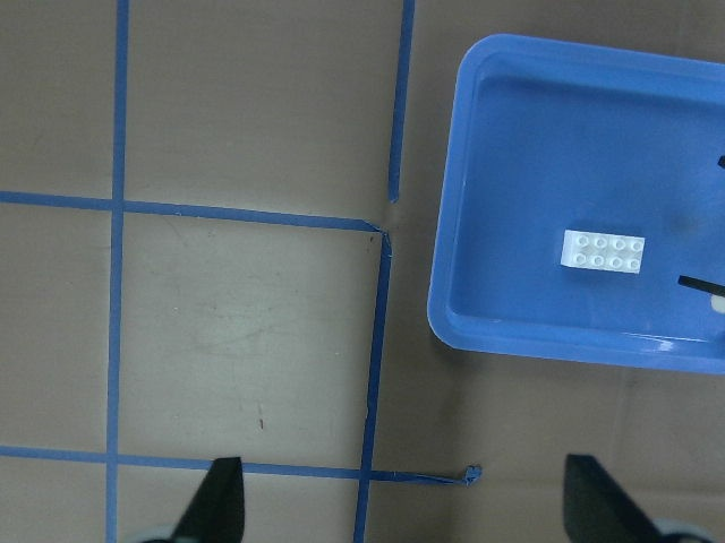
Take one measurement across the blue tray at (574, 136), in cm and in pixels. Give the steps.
Real span ≈ 26.6 cm
Edges: (574, 359), (605, 47)
Apparent span = √((605 − 574)² + (359 − 47)²) = 314 px
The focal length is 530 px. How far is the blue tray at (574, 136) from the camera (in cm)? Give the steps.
Depth = focal length × real span ÷ apparent span = 530 × 26.6 ÷ 314 = 44.9 cm
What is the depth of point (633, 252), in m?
0.47
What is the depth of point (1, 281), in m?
0.47
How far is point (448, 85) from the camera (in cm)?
46.2
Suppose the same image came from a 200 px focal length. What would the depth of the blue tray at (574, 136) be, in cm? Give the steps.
Depth = focal length × real span ÷ apparent span = 200 × 26.6 ÷ 314 = 16.9 cm
